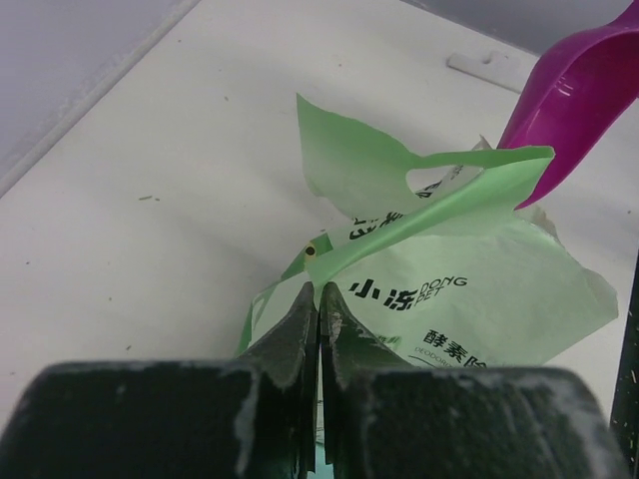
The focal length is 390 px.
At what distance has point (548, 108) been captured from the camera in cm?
23.1

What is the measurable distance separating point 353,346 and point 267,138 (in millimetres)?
449

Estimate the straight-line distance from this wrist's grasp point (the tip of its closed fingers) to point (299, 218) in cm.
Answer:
31.3

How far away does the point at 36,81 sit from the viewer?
0.421 m

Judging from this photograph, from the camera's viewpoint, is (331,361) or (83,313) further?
(83,313)

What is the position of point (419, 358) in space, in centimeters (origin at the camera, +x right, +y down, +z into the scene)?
(5.3, 6.7, 21.7)

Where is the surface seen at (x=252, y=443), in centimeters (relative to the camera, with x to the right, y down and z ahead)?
(-0.6, 1.7, 3.3)

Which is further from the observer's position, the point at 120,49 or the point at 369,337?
the point at 120,49

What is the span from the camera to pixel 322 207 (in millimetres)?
466

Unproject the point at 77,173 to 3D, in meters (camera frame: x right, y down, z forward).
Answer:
(-0.293, -0.078, 0.455)

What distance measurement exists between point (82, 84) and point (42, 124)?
0.069 m

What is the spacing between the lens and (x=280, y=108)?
521 millimetres

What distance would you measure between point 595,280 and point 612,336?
32.9 cm

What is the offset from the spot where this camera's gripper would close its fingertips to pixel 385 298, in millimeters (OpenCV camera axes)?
(29, 7, 22)

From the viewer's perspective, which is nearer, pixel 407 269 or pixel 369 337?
pixel 369 337

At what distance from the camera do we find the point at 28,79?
411mm

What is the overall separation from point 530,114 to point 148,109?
45.8cm

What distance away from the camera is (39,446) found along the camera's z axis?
0.097 feet

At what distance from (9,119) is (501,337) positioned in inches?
20.17

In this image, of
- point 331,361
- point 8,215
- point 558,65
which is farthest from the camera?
point 8,215

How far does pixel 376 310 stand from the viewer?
0.174 metres

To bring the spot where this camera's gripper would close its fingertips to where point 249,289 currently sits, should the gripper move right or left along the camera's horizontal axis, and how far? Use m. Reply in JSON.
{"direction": "left", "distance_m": 0.080}

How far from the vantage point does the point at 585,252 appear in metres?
0.474

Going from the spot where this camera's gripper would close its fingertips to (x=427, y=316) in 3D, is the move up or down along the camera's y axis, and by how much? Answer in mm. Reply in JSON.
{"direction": "down", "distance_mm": 20}

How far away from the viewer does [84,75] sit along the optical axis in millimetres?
472

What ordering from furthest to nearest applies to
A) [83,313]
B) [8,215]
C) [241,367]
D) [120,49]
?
[120,49]
[8,215]
[83,313]
[241,367]

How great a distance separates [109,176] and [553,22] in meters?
0.697
